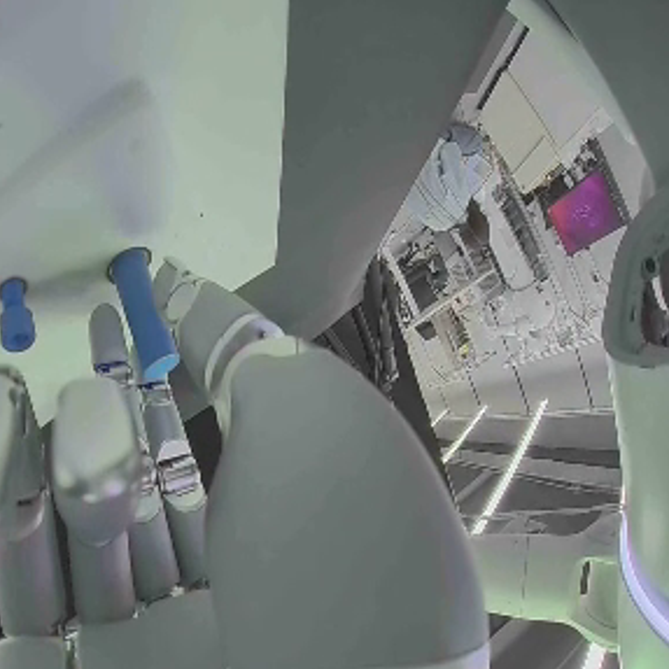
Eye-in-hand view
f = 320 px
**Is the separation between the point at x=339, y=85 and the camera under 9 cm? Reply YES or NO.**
NO

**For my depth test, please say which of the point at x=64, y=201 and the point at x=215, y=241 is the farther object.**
the point at x=215, y=241

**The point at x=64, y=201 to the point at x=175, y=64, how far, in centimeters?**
5.0 cm

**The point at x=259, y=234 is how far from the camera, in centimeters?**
19.0 cm

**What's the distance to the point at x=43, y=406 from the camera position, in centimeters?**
14.4 cm

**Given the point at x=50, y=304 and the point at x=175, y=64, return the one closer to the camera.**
the point at x=175, y=64

